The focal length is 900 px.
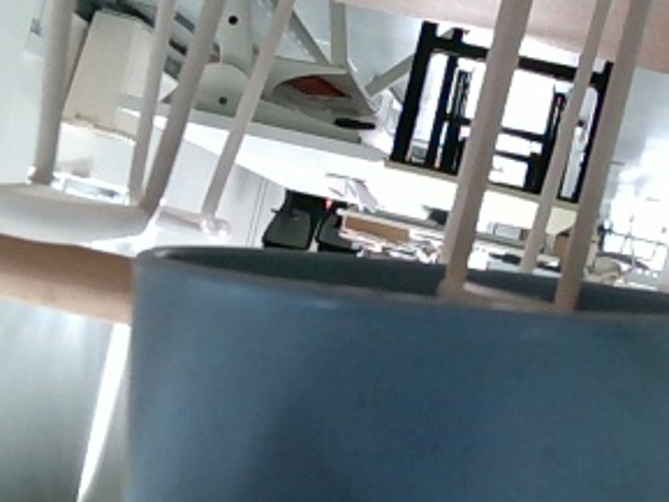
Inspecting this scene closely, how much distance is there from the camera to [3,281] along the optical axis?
18.5 cm

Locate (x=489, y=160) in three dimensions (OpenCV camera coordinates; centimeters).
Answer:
(1.8, -1.1, 10.5)

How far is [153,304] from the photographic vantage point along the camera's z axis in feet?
0.33

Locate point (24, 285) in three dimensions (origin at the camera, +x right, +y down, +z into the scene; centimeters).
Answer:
(-5.9, 0.7, 18.5)

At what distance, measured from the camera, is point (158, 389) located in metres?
0.10

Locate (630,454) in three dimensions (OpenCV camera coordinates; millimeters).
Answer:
(30, 20, 86)

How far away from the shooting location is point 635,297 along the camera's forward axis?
0.12m

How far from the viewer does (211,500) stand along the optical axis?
92mm

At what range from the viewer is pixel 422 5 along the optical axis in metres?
0.51

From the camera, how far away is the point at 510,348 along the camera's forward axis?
0.08 metres

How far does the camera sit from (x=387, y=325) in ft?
0.27

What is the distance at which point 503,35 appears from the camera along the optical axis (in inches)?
4.28
